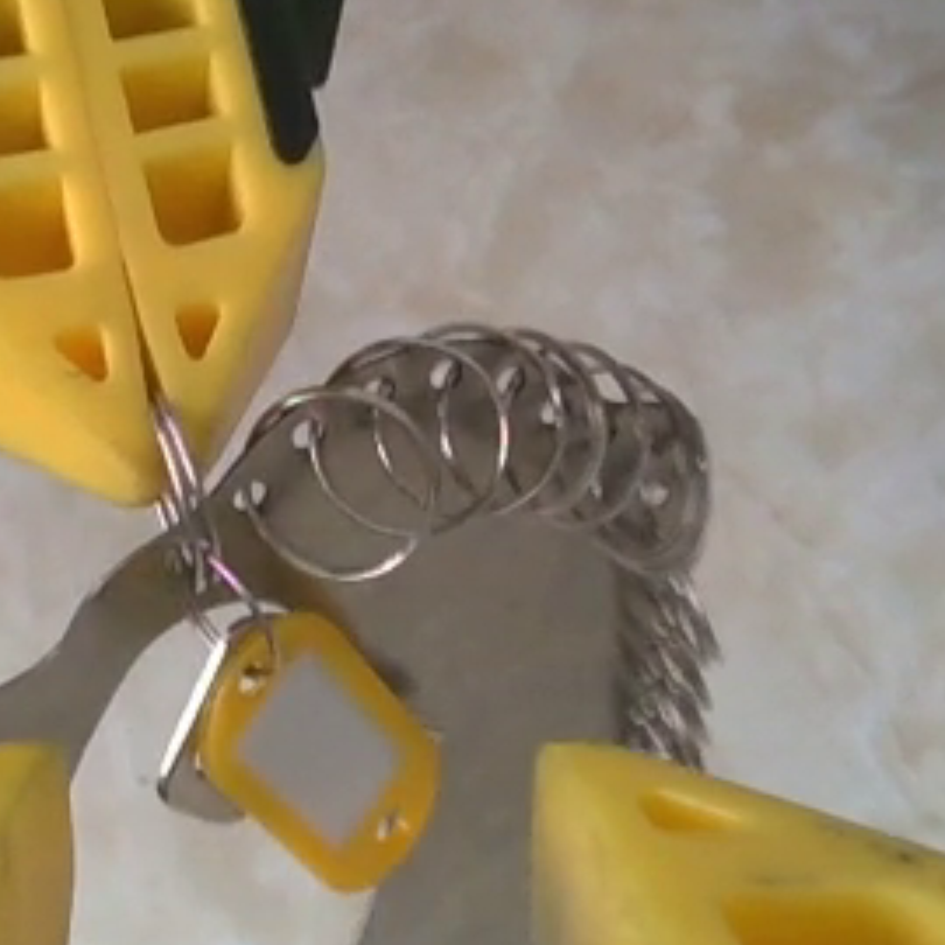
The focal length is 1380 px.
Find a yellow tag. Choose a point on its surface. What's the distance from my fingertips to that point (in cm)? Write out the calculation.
Where the fingertips would meet: pixel (303, 811), depth ≈ 9.3 cm
Yellow tag: pixel (306, 747), depth ≈ 15.7 cm
Ahead = object depth − fingertip depth = 15.7 − 9.3 = 6.4 cm
Right of the fingertips ≈ 0.1 cm
Down from the fingertips ≈ 1.7 cm
Distance = √(ahead² + right² + down²) = √(6.4² + 0.1² + 1.7²) = 6.6 cm
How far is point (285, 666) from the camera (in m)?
0.153
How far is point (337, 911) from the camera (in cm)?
39.9
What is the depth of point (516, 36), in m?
0.616
